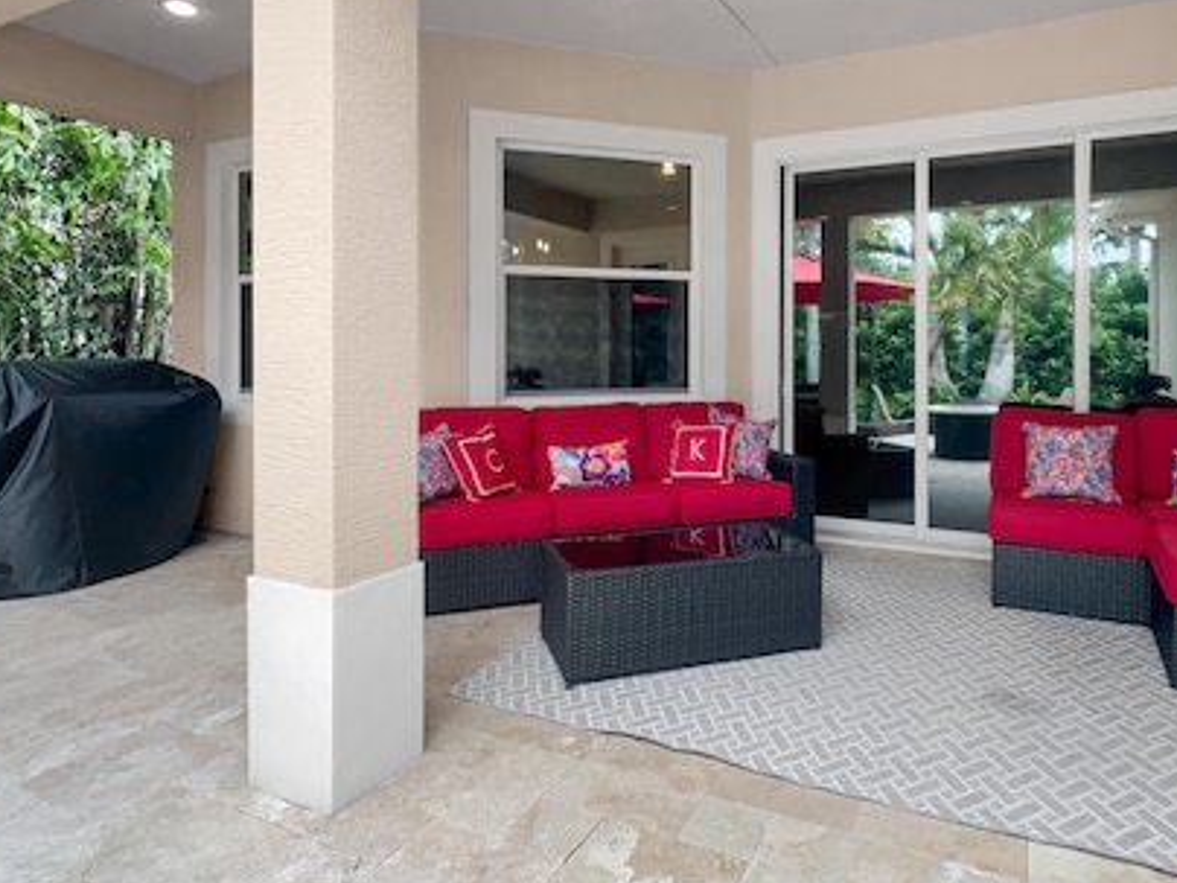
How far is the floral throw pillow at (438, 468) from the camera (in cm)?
355.1
